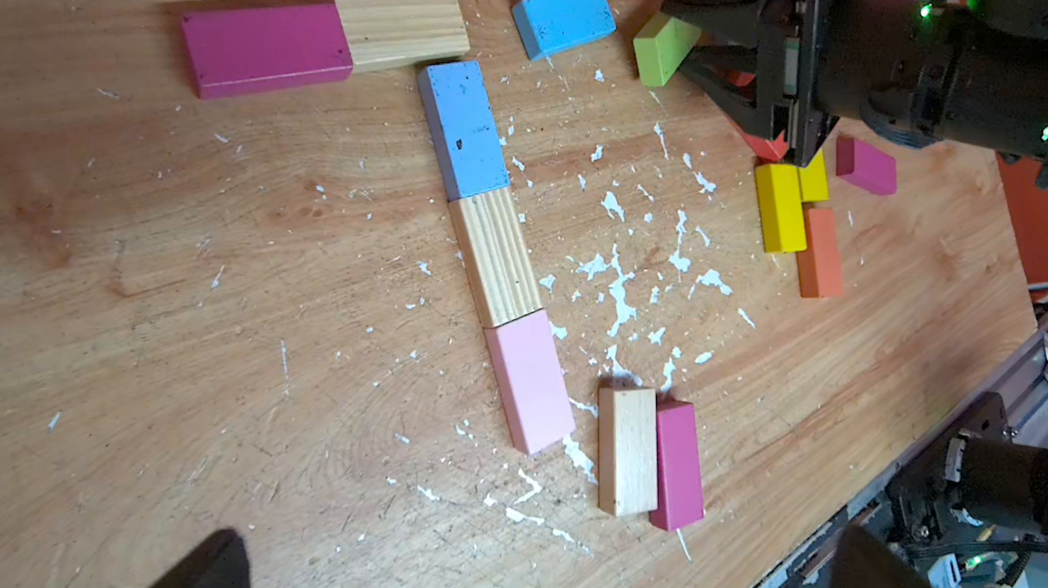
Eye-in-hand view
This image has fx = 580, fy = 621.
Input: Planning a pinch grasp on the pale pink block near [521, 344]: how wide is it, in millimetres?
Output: The estimated width of the pale pink block near [521, 344] is 32 millimetres.
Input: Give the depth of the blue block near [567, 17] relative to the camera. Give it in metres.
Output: Looking through the camera, the blue block near [567, 17] is about 0.321 metres away.
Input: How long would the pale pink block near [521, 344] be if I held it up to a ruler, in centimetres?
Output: The physical length of the pale pink block near [521, 344] comes to roughly 5.9 centimetres.
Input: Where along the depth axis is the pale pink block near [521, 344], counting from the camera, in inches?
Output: The camera sees the pale pink block near [521, 344] at a depth of 11.1 inches.
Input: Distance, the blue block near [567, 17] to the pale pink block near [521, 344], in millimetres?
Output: The distance separating the blue block near [567, 17] and the pale pink block near [521, 344] is roughly 168 millimetres.
